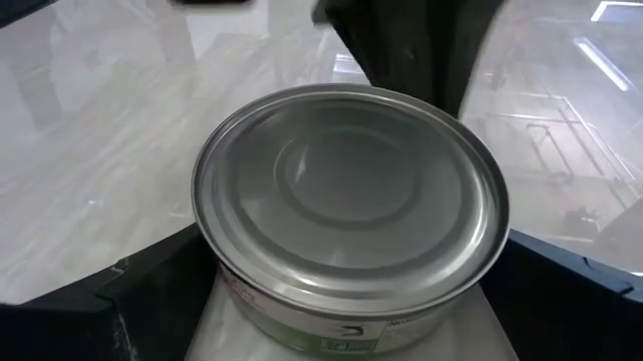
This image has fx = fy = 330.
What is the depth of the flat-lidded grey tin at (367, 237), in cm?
9.6
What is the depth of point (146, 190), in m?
0.132
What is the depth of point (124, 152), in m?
0.147
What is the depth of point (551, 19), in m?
0.306
